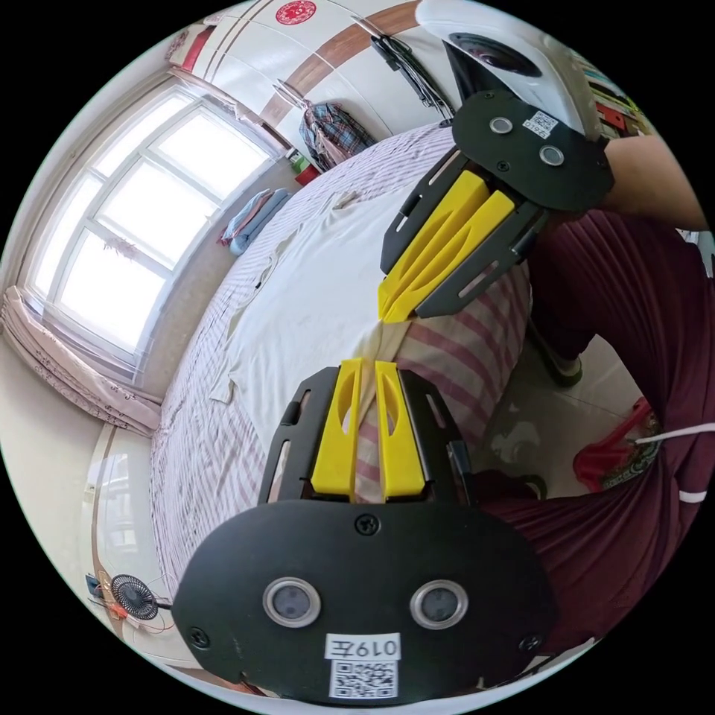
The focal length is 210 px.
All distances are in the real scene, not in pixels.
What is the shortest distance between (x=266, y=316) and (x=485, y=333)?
493 millimetres

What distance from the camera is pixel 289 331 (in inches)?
15.57

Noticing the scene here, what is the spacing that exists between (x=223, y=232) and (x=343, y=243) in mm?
2193

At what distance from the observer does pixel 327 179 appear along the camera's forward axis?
94.1 cm

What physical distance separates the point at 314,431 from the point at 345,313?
24.5 centimetres

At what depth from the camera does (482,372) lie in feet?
0.793

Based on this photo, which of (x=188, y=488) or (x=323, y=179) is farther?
(x=323, y=179)

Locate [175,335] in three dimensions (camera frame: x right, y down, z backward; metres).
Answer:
(-1.909, -0.289, -1.652)

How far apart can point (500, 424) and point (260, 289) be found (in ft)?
3.265

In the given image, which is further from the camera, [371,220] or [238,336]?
[238,336]

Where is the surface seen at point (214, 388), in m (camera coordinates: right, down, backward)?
(-0.502, 0.084, -0.615)

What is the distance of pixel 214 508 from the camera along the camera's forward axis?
0.366m

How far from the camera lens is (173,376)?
169.8 cm

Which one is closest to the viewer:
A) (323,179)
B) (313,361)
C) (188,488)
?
(313,361)

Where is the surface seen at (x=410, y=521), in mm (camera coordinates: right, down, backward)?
(13, 43, -46)

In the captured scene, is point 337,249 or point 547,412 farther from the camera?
point 547,412

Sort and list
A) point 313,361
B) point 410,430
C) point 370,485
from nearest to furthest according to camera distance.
1. point 410,430
2. point 370,485
3. point 313,361

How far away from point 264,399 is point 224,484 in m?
0.246

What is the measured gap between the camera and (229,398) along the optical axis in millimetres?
497

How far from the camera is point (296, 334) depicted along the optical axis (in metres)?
0.373

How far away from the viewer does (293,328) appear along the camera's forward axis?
0.390 m

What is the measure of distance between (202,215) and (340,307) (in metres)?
2.713

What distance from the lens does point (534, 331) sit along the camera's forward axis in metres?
0.595
